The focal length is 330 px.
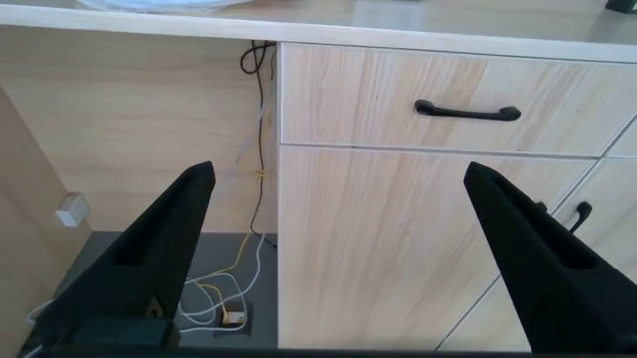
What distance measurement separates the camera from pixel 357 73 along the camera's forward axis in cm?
34.4

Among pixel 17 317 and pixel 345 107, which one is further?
pixel 17 317

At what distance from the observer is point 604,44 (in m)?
0.330

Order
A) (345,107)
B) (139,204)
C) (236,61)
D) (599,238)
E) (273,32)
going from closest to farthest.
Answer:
(273,32) → (345,107) → (599,238) → (236,61) → (139,204)

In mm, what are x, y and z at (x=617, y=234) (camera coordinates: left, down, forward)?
(-505, 88, 558)

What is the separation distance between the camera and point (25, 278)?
951 millimetres

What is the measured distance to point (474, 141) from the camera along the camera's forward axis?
0.406 metres

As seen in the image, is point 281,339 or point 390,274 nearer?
point 390,274

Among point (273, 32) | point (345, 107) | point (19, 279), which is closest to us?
point (273, 32)

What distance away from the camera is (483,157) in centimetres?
42.5

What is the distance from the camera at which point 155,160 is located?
1022mm

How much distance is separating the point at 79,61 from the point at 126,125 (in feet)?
0.624

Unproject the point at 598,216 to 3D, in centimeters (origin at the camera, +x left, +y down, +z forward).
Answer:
(-44.2, 5.4, 52.0)

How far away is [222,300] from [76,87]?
28.89 inches

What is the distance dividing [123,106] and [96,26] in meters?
0.667

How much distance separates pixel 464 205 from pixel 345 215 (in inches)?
6.81

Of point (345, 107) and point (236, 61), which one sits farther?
point (236, 61)

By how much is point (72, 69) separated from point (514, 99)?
96.3 cm

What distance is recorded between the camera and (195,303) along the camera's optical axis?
1.064 m

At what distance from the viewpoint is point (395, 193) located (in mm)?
464

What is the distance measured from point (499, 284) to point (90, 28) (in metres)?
0.754

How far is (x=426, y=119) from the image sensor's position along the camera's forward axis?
0.382 metres

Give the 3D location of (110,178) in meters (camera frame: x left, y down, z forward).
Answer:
(0.659, -0.012, 1.067)
